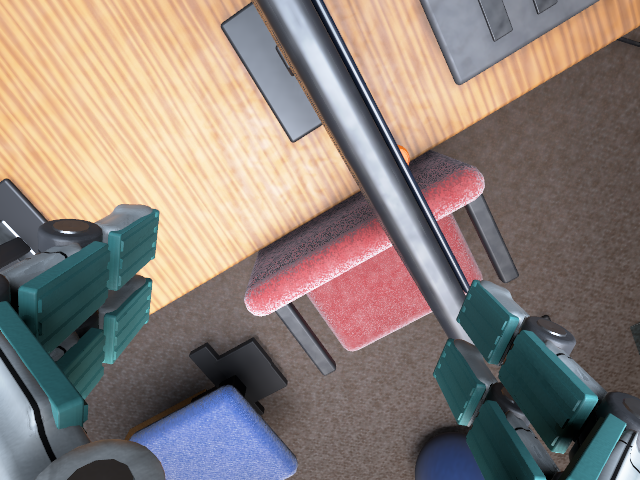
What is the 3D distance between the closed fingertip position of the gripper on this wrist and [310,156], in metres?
0.693

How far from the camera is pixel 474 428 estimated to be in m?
0.126

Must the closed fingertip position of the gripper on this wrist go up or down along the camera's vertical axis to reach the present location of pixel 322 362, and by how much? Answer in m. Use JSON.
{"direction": "down", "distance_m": 0.348}

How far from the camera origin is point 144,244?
0.406 feet

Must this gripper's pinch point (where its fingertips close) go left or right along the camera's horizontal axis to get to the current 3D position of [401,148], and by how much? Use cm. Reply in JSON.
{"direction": "right", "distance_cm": 16.4}

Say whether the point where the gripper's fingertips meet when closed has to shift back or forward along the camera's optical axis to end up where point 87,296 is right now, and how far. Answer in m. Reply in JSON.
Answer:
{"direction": "back", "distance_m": 0.053}

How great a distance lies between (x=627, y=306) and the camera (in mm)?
1867

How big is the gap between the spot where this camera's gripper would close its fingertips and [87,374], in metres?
0.076

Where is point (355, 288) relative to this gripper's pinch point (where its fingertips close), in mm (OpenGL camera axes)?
(119, -133, -1048)

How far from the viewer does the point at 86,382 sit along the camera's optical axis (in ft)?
0.348

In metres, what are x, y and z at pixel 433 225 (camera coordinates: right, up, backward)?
(0.095, 0.012, -0.311)

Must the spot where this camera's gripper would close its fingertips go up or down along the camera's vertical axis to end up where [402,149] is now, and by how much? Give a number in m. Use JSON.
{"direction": "up", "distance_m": 0.200}

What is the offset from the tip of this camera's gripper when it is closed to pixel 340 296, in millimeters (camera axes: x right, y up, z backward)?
(71, -160, -1057)

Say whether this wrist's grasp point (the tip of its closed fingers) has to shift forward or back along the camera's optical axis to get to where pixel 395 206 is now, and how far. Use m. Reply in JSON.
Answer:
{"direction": "forward", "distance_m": 0.125}

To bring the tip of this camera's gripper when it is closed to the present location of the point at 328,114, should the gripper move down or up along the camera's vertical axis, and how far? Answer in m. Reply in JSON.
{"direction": "up", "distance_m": 0.109}

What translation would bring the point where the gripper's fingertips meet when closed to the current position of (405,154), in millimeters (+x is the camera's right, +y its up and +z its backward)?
(172, 192, -581)

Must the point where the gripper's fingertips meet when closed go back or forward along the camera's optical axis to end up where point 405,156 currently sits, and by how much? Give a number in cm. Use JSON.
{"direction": "forward", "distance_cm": 58.2}

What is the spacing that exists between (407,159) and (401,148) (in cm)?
2.5
